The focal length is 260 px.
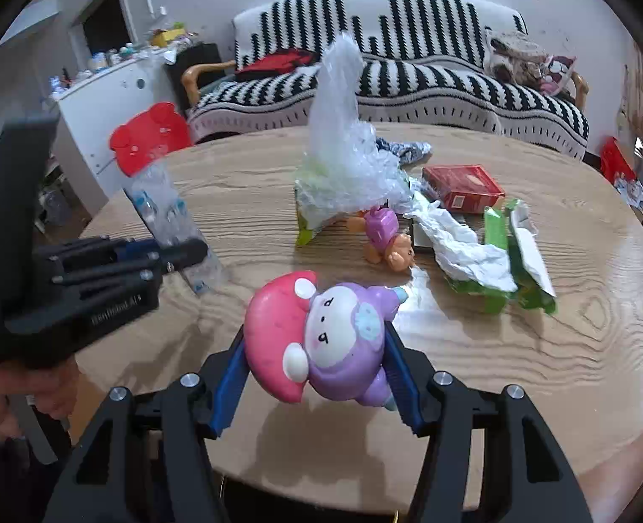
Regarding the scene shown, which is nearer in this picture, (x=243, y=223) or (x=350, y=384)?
(x=350, y=384)

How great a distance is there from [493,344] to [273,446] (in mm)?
176

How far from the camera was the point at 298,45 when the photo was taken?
0.974 metres

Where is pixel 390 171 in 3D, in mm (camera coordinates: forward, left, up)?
(197, -57, 74)

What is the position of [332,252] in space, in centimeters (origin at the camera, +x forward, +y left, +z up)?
(24.4, -1.0, 0.9)

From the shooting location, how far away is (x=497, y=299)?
0.156 metres

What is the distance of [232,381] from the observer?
0.269ft

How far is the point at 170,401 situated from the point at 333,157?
161 millimetres

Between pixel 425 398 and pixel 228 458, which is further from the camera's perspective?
pixel 228 458

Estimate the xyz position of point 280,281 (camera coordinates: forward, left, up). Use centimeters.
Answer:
(11.8, 1.9, -0.9)

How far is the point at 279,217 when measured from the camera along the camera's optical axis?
0.290m

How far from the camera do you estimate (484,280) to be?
16.1cm

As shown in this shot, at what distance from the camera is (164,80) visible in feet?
3.543

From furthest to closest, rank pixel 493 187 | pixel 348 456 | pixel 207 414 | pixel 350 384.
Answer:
pixel 493 187
pixel 348 456
pixel 350 384
pixel 207 414

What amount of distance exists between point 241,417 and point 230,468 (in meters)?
0.042

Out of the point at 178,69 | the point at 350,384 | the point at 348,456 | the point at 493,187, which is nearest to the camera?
the point at 350,384

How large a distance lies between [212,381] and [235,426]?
110 mm

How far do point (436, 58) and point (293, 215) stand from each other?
120.2 cm

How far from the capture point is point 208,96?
0.859 meters

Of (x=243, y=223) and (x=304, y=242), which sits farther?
(x=243, y=223)

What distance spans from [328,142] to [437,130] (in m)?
0.359

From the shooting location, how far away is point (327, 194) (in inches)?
7.15

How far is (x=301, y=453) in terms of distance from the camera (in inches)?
5.34
